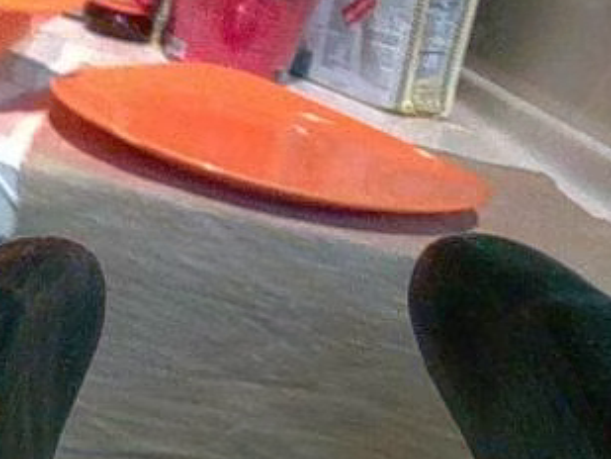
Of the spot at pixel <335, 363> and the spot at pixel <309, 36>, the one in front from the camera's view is the spot at pixel <335, 363>.
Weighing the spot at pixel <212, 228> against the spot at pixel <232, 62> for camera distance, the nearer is the spot at pixel <212, 228>.
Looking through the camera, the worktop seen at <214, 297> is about 34.7 cm away.
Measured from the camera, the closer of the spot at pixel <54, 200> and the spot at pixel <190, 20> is the spot at pixel <54, 200>.
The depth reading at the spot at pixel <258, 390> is 37.0 cm.
